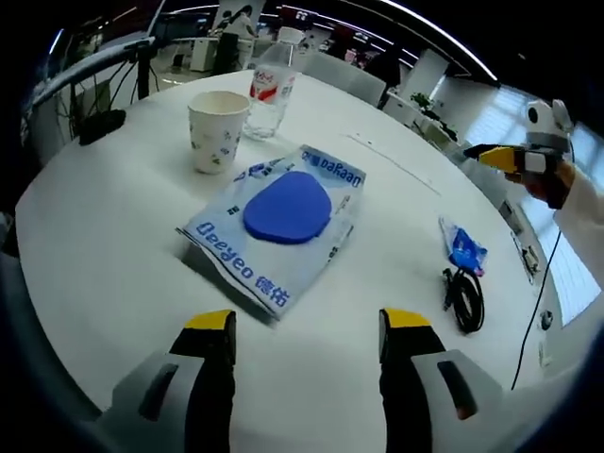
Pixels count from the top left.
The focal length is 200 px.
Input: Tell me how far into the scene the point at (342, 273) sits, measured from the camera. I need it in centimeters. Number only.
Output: 19
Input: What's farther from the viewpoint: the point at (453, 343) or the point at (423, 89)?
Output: point at (423, 89)
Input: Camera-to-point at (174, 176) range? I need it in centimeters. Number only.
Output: 18
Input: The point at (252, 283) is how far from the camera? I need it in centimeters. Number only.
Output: 14
